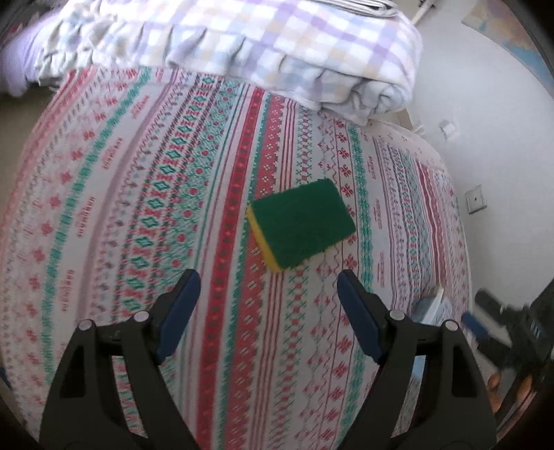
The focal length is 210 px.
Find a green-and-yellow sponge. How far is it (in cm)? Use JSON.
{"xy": [301, 225], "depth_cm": 16.6}
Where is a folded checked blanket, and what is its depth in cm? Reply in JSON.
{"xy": [242, 45], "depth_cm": 17.0}
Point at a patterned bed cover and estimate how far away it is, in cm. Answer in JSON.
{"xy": [139, 208], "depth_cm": 15.9}
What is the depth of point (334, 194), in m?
0.186
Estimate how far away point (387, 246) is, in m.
0.225
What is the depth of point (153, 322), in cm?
6.4
